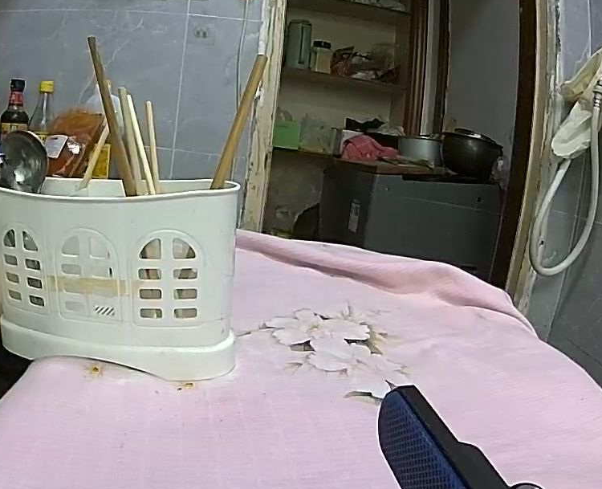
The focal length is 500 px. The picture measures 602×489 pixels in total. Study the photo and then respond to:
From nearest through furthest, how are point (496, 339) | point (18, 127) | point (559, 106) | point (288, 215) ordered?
point (496, 339), point (18, 127), point (559, 106), point (288, 215)

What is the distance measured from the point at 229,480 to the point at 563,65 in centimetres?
126.2

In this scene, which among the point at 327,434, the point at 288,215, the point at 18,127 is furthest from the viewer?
the point at 288,215

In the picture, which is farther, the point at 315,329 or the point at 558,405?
the point at 315,329

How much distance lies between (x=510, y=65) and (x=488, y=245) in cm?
61.8

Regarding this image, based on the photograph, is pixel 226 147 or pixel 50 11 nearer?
pixel 226 147

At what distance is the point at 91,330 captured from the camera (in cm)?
30.8

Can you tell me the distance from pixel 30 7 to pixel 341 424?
1062 millimetres

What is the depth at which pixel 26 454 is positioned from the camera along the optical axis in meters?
0.194

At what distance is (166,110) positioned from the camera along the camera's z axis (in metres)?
0.979

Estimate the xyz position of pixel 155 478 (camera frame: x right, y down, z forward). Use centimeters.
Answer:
(-6.3, 11.0, 20.4)

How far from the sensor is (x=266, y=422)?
0.906 ft

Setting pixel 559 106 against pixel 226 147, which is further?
pixel 559 106

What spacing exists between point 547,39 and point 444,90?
105.9cm

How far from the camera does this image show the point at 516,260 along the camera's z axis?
47.24 inches

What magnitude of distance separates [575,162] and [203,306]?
44.70 inches

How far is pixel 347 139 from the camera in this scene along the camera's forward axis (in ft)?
7.094

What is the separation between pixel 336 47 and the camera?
230.0cm

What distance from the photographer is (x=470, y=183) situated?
1.517m

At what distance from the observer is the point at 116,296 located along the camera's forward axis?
30.2 centimetres

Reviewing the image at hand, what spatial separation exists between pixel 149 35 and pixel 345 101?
1.523m

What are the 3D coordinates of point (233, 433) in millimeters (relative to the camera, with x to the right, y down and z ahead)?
(-34, 105, 259)

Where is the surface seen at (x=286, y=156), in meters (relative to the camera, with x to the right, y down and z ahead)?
(-0.062, -0.406, 2.289)
